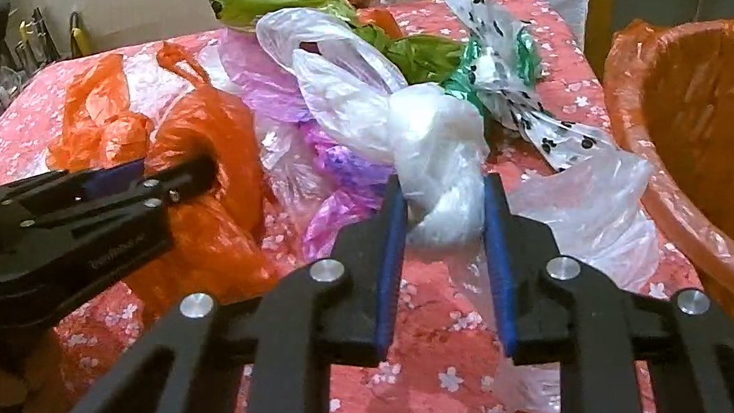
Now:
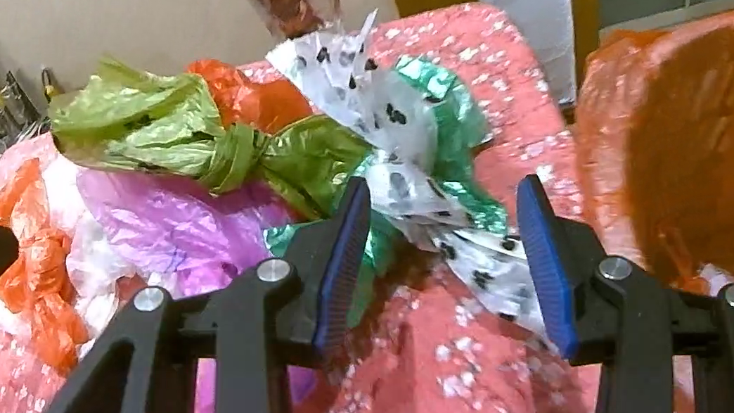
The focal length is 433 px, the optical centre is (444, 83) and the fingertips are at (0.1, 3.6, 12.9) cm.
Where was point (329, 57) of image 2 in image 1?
out of view
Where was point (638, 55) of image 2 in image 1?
[651, 33]
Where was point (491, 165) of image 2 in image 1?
[543, 92]
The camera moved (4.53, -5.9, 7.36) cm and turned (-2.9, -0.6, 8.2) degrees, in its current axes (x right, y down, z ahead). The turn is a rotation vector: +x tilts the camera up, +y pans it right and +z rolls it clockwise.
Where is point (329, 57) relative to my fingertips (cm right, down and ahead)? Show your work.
Same point in image 1: out of view, so can't triangulate
Depth ≈ 16.2 cm
Right of the camera = (x - centre x) × depth / focal length = (329 - 444) × 16.2 / 433 = -4.3 cm
Down from the camera = (y - centre y) × depth / focal length = (57 - 83) × 16.2 / 433 = -1.0 cm
Offset = (right, down, depth) - fingertips = (-4.3, -1.0, 16.2) - (0.1, 3.6, 12.9) = (-4.4, -4.6, 3.3) cm
If I closed now, would that point be between the fingertips? no
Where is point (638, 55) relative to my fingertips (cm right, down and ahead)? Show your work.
Same point in image 1: (651, 33)
Lens distortion: too large to triangulate
Depth ≈ 21.9 cm
Right of the camera ≈ 10.6 cm
Down from the camera ≈ -1.5 cm
Offset = (right, down, depth) - fingertips = (10.6, -1.5, 21.9) - (0.1, 3.6, 12.9) = (10.5, -5.1, 9.0) cm
If I closed now, would that point be between the fingertips? no
